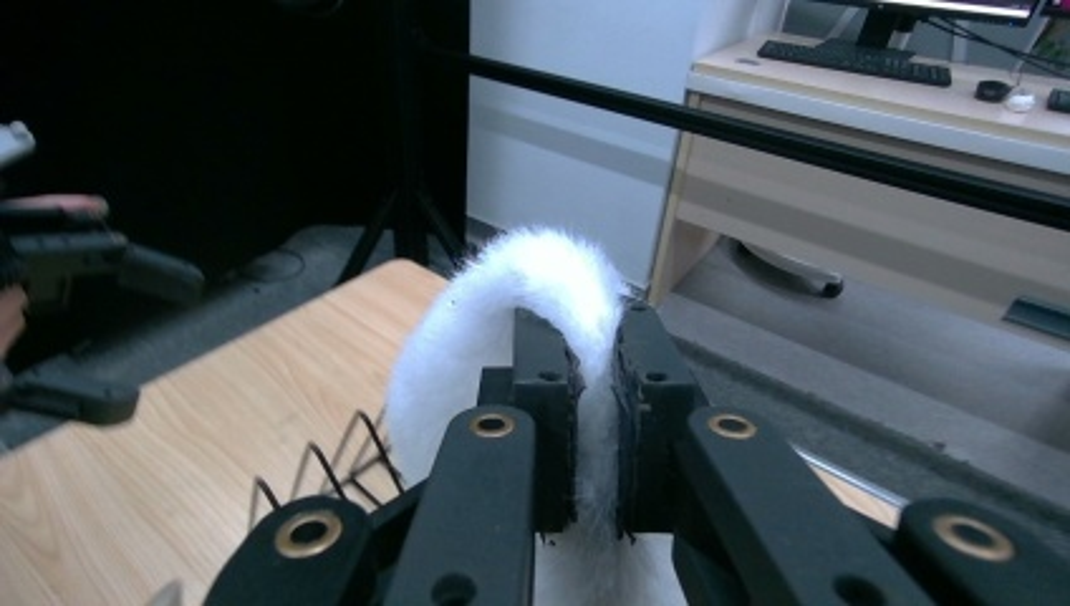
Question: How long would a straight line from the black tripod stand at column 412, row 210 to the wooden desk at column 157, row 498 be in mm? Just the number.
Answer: 1262

